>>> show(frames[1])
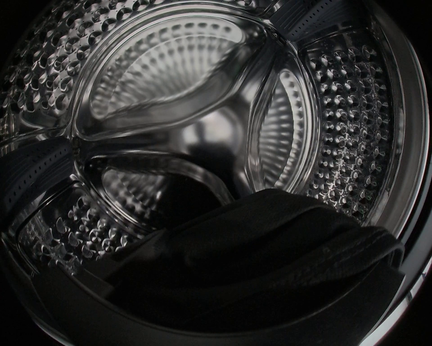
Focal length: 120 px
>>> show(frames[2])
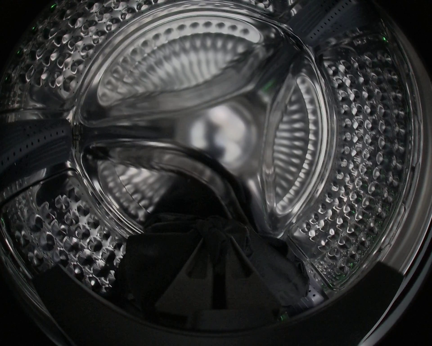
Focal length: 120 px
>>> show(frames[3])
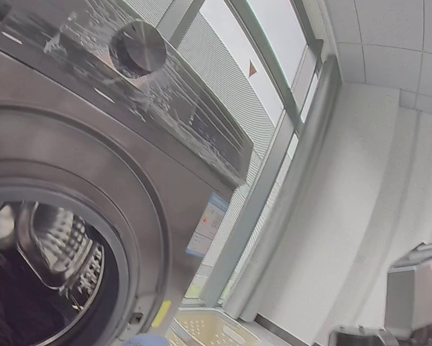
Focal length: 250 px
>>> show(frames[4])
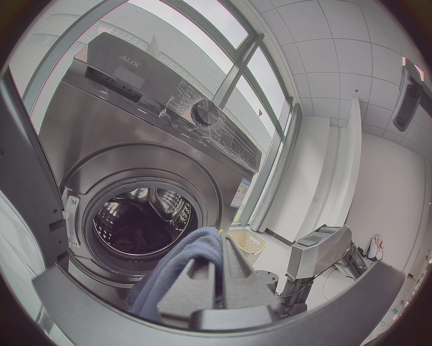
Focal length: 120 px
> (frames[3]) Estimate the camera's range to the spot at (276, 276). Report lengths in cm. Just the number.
229.2
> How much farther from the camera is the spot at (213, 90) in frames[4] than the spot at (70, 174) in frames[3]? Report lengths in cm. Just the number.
84.5
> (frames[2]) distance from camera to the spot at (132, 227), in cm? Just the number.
17.8
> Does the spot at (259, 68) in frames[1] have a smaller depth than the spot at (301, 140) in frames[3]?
yep
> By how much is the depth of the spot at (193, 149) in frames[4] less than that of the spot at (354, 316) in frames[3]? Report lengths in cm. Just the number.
176.7
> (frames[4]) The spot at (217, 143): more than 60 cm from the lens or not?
nope
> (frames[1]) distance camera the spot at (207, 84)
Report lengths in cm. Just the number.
12.9
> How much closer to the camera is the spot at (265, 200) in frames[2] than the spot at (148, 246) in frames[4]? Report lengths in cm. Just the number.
17.7
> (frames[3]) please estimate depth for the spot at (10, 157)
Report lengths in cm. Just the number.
17.7
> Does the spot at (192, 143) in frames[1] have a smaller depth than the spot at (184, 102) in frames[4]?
yep
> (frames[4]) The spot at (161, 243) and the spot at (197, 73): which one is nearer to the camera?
spot at (161, 243)
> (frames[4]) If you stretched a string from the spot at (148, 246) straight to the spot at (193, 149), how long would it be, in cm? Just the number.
40.0
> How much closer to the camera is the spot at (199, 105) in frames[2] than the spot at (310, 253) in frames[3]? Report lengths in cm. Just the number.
216.4
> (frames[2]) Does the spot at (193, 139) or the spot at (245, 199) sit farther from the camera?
spot at (245, 199)
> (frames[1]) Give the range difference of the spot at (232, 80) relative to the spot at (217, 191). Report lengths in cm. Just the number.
-4.9
